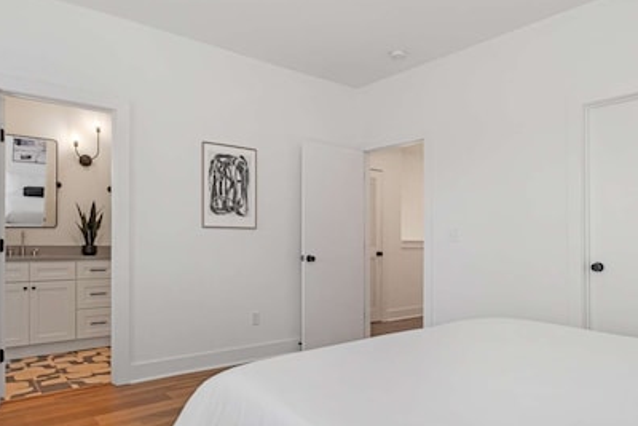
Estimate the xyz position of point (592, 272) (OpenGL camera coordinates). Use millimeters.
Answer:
(1733, -377, -3012)

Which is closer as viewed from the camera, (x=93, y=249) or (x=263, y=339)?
(x=263, y=339)

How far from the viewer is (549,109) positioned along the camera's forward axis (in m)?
3.25

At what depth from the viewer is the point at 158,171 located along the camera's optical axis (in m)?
3.53

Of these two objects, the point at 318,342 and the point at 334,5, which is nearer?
the point at 334,5

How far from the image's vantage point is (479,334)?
209 cm

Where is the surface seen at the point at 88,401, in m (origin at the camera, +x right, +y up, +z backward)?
(-1.43, -1.17, -2.94)

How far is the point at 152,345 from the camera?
3437 millimetres

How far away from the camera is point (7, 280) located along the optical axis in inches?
158

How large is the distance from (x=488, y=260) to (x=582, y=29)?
1640 mm

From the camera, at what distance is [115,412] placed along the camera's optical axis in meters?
2.74

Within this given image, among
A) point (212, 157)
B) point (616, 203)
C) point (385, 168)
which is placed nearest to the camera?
point (616, 203)

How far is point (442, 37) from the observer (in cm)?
361

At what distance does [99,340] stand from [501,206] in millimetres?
3738

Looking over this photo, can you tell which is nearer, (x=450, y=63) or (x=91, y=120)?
(x=450, y=63)

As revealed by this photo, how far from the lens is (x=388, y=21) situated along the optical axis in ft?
11.0

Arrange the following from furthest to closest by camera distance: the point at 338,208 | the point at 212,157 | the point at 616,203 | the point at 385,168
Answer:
the point at 385,168 > the point at 338,208 > the point at 212,157 > the point at 616,203

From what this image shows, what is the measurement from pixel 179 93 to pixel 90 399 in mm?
2221

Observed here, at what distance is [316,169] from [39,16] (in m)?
2.30

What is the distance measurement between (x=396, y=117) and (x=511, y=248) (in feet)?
5.36

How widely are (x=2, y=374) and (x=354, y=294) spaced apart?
112 inches

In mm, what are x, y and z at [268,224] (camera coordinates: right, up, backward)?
(-430, -102, -4128)

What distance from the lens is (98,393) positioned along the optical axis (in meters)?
3.10
